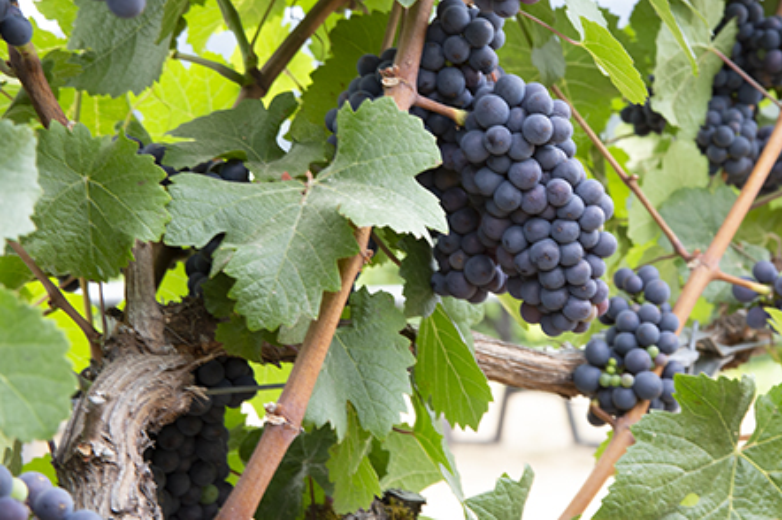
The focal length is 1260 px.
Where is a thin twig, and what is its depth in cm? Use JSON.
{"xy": [625, 177], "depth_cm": 60.2}
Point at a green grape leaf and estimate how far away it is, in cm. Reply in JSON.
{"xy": [308, 216], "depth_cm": 44.1}
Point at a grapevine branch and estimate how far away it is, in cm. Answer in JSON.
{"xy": [758, 172], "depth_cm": 63.7}
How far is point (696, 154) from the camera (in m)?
0.697
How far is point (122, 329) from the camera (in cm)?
46.2
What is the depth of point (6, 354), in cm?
37.3
